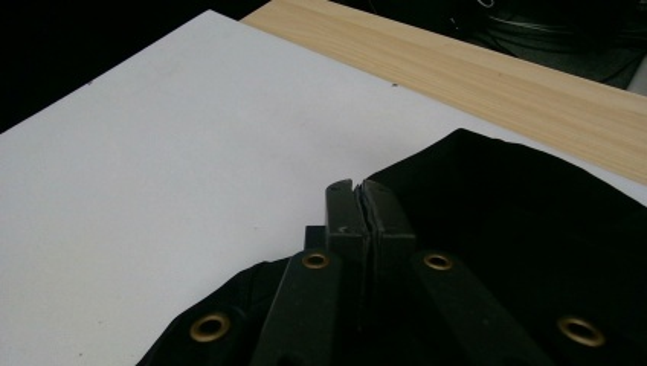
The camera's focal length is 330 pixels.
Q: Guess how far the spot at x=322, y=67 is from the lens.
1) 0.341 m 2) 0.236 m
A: 2
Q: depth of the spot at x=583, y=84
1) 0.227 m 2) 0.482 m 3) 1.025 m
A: 1
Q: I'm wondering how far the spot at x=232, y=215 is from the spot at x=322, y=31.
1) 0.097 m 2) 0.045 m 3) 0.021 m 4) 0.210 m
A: 4
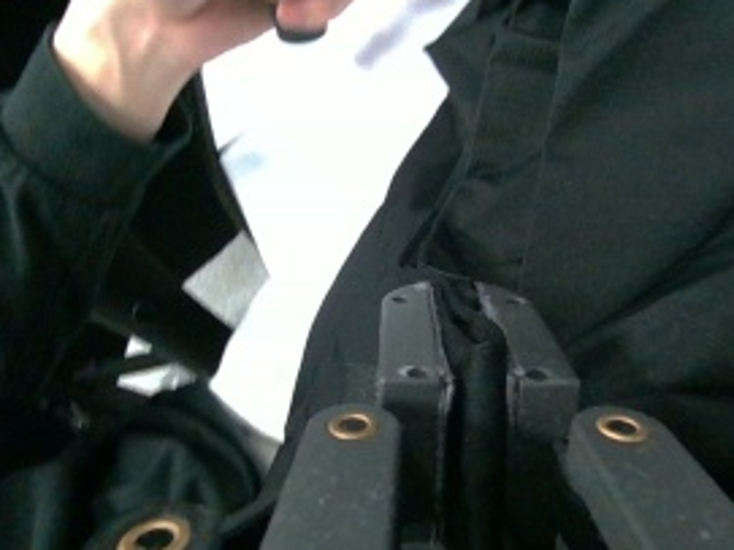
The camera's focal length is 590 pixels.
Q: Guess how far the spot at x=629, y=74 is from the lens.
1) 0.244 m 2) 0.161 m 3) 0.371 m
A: 2
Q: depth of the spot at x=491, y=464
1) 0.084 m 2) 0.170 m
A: 1
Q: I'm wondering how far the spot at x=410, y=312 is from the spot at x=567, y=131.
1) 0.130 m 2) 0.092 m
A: 2
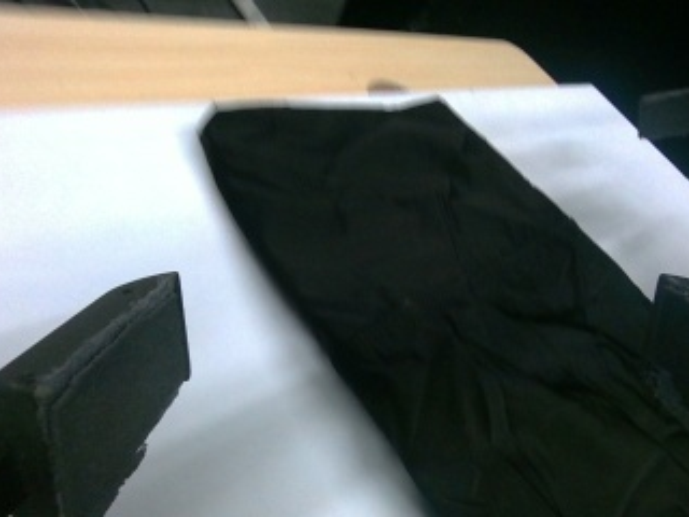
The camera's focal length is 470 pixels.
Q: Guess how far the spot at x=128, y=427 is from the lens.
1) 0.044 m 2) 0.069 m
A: 2
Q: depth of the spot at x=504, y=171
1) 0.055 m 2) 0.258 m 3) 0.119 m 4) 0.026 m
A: 2
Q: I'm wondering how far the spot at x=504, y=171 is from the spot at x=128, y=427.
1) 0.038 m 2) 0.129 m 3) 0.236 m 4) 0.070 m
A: 3
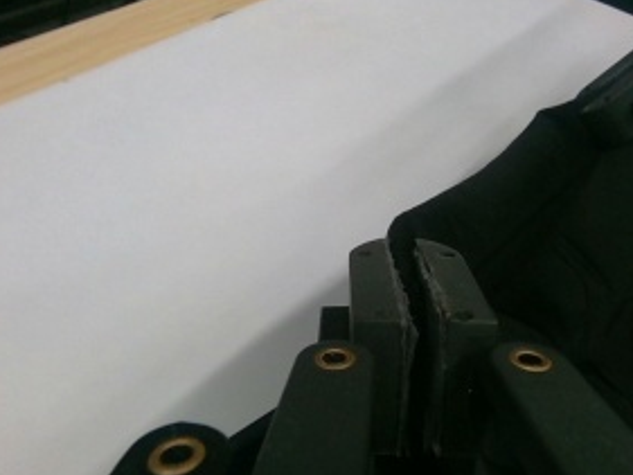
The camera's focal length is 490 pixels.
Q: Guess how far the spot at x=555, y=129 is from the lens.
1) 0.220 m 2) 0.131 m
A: 1
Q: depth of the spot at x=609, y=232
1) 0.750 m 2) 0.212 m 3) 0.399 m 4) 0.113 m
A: 2
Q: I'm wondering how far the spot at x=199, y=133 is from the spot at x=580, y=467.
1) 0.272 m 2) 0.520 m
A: 1
